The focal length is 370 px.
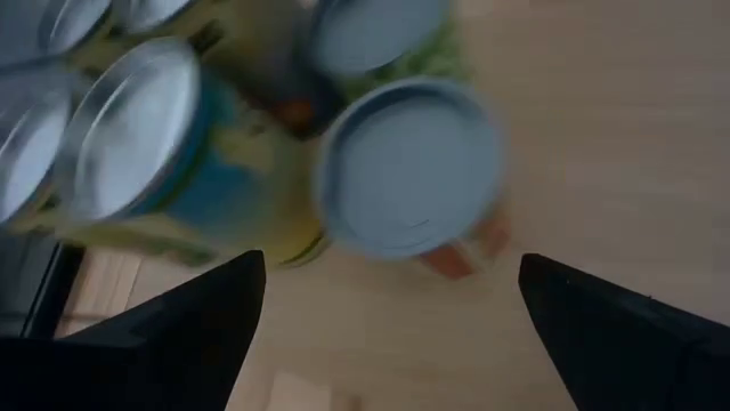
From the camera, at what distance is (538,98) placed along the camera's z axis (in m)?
0.170

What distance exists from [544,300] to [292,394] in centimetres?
15.9

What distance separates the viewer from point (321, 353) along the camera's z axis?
0.174 m

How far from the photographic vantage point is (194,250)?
0.660 feet

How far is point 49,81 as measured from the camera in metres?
0.164

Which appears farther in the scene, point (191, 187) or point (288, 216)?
point (288, 216)

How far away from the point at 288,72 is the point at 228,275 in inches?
4.64

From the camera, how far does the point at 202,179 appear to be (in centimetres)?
12.1

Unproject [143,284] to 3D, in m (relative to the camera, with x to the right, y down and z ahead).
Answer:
(-0.144, 0.048, 0.235)

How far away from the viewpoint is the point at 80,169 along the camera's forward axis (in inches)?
5.19

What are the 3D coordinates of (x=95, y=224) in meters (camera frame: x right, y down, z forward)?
(-0.090, 0.005, 0.121)

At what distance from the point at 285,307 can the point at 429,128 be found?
4.64 inches

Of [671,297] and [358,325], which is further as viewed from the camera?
[358,325]

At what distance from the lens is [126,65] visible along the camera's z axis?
0.136 meters

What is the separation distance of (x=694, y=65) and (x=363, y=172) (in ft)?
0.465

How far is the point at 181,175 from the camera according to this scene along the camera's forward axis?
0.115 m

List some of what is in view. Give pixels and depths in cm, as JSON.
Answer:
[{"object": "red-and-white can", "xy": [411, 166], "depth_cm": 12.6}]

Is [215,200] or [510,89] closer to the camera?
[215,200]
